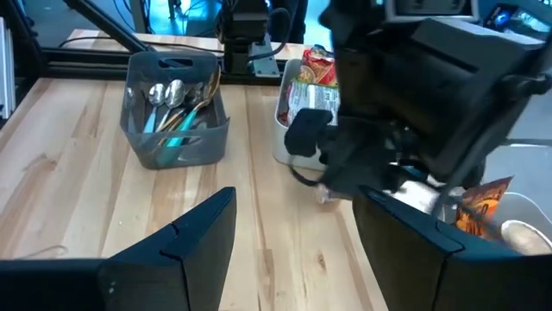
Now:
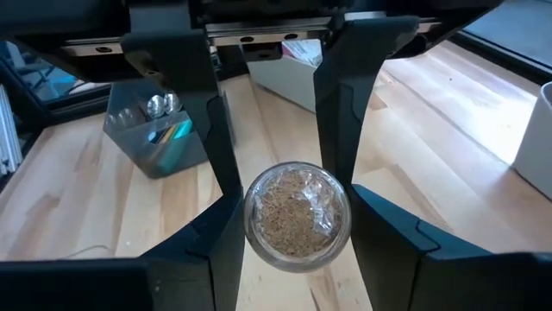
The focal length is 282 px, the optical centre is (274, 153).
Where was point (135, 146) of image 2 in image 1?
[144, 144]
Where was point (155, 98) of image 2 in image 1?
[159, 87]
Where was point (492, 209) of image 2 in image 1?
hidden
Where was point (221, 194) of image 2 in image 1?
[206, 198]
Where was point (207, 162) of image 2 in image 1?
[198, 166]
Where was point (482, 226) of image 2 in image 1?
hidden
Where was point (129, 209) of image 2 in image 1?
[124, 192]
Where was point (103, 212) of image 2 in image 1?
[99, 188]
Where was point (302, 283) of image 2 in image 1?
[252, 288]
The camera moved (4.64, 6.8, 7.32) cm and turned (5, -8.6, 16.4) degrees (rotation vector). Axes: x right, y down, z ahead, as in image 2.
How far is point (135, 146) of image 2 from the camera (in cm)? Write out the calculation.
Match in image 1: (144, 144)
Lens distortion: small
Without the rotation = (144, 144) rotated by (-5, 8.6, -16.4) degrees = (197, 198)
Shift in x = 197 − 135 = 62 px
Pixels from centre = 197 − 274 = -77 px
Depth = (focal length × move right − pixels from centre × move ahead) ÷ shift = (282 × 4.64 − (-77) × 7.32) ÷ 62 = (1308.48 − (-563.64)) ÷ 62 = 1872.12 ÷ 62 = 30.2 cm
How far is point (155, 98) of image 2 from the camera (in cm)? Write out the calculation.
Match in image 1: (159, 87)
Lens distortion: small
Without the rotation = (159, 87) rotated by (-5, 8.6, -16.4) degrees = (197, 142)
Shift in y = 142 − 98 = 44 px
Pixels from centre = 142 − 153 = -11 px
Depth = (focal length × move down − pixels from centre × move ahead) ÷ shift = (282 × 6.8 − (-11) × 7.32) ÷ 44 = (1917.6 − (-80.52)) ÷ 44 = 1998.12 ÷ 44 = 45.4 cm
